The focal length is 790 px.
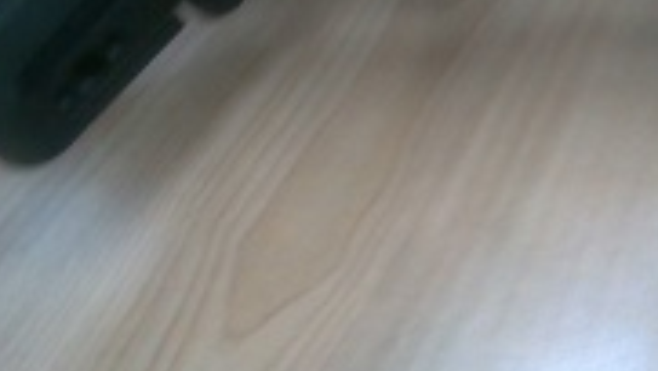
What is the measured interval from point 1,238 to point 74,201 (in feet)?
0.062

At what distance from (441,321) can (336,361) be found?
0.028 m

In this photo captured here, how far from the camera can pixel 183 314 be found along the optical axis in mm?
174

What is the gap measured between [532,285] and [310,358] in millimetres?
59

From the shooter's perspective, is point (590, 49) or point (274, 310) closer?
point (274, 310)

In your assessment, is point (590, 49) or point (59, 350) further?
point (590, 49)

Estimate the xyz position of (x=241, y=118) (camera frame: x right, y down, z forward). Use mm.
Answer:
(-23, -18, 208)

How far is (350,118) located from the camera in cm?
21.5

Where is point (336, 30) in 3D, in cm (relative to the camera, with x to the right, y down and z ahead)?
(0.2, -4.5, 23.2)

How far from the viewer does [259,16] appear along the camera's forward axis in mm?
230

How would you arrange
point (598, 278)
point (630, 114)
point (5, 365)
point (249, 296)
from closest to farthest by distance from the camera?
point (5, 365) < point (249, 296) < point (598, 278) < point (630, 114)

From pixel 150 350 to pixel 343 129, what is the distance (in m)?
0.080

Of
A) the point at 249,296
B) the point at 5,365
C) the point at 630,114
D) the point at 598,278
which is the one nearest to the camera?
the point at 5,365

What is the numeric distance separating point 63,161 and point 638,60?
0.172m

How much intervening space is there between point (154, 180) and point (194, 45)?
0.047 m

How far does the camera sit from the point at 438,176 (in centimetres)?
21.0

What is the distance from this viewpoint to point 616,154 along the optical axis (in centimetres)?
22.6

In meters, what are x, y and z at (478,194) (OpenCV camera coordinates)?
(0.038, 0.002, 0.209)

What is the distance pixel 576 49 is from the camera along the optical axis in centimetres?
24.7

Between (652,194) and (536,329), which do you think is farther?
(652,194)

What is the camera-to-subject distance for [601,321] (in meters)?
0.194

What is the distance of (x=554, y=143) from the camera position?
0.224 meters

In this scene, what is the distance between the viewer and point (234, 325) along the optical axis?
6.89 inches
